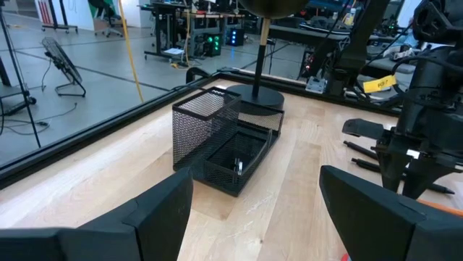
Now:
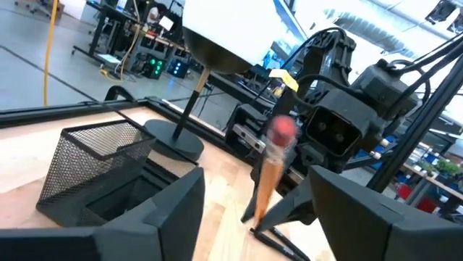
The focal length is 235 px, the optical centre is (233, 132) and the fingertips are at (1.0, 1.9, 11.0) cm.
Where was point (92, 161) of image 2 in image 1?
[200, 123]
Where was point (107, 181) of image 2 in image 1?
[214, 142]
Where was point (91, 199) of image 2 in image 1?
[208, 155]
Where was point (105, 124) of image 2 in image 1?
[198, 94]
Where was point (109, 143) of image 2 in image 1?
[207, 107]
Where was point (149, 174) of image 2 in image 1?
[244, 128]
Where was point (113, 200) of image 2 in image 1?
[225, 152]
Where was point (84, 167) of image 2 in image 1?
[196, 129]
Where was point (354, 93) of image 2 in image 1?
out of view
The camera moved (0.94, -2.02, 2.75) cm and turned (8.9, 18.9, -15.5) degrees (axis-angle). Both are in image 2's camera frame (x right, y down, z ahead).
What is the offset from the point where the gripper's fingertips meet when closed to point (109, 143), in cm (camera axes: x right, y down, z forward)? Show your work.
Same point in image 1: (207, 107)
Lens distortion: small, but there's too little parallax to triangulate reliably
Estimated depth ≈ 29.8 cm
Right of the camera = (x - centre x) × depth / focal length = (109 - 233) × 29.8 / 235 = -15.7 cm
Down from the camera = (y - centre y) × depth / focal length = (143 - 132) × 29.8 / 235 = 1.4 cm
Offset = (right, down, depth) - fingertips = (-15.7, 1.4, 29.8) - (1.0, 1.9, 11.0) = (-16.7, -0.5, 18.8) cm
Would closing now pinch that exact spot? no
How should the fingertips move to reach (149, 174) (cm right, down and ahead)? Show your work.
Same point in image 1: (244, 128)
Lens distortion: small
With the camera's turn undone = (244, 128) rotated by (-8.9, -18.9, 15.5) degrees = (161, 158)
Disparity in y = 158 - 174 = -16 px
Pixels from centre = 158 - 132 = 26 px
Depth = (focal length × move down - pixels from centre × move ahead) / disparity = (235 × (-2.02) - 26 × 2.75) / (-16) = (-474.7 - 71.5) / (-16) = -546.2 / (-16) = 34.1 cm
Right of the camera = (x - centre x) × depth / focal length = (149 - 233) × 34.1 / 235 = -12.2 cm
Down from the camera = (y - centre y) × depth / focal length = (174 - 132) × 34.1 / 235 = 6.1 cm
Offset = (right, down, depth) - fingertips = (-12.2, 6.1, 34.1) - (1.0, 1.9, 11.0) = (-13.2, 4.2, 23.1) cm
Would closing now pinch that exact spot? no
